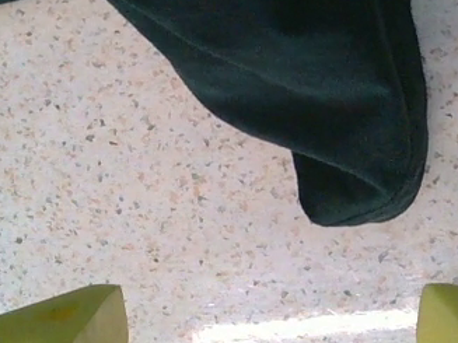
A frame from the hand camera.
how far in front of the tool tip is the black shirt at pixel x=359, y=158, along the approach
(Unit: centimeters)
6.9 cm or so.
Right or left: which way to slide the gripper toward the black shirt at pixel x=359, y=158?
Easy: right.
